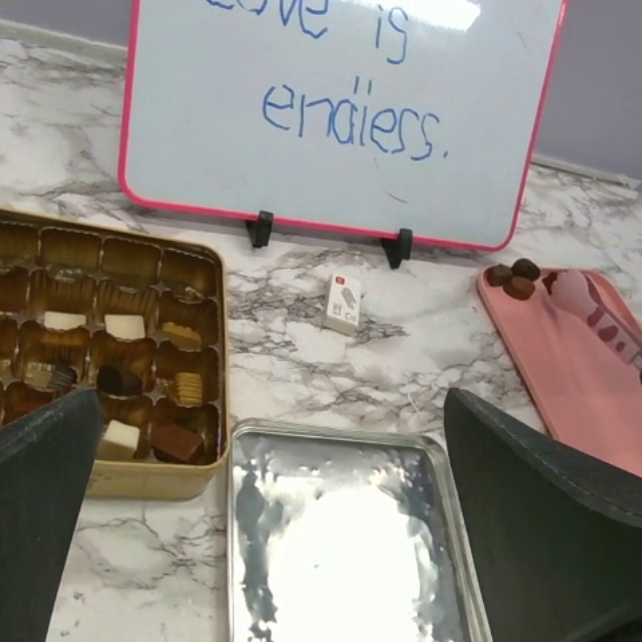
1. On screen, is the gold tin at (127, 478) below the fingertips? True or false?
true
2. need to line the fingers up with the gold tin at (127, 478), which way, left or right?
left
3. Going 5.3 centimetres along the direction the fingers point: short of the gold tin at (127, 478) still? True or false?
true
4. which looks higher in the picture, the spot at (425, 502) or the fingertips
the fingertips
